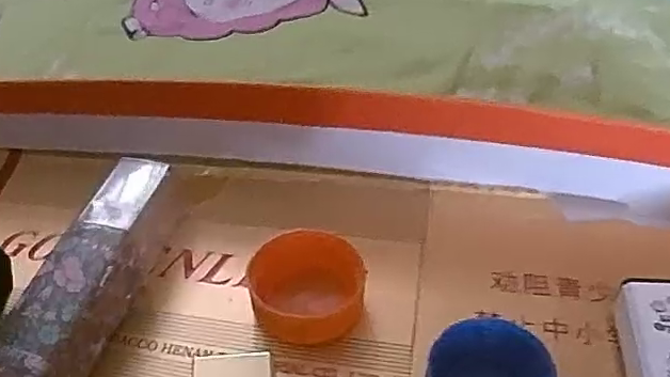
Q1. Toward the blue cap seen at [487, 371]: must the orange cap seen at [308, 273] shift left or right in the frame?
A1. right

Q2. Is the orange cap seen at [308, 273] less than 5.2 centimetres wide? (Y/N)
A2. Y

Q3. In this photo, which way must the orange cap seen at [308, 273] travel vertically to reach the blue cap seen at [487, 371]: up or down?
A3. down

